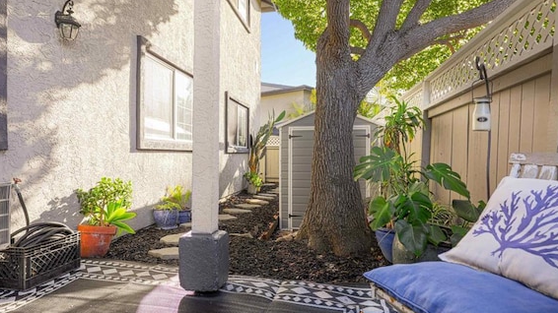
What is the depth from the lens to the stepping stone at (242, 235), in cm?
443.8
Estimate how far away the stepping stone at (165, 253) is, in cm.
347.1
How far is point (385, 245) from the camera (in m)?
3.078
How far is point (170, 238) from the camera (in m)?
3.988
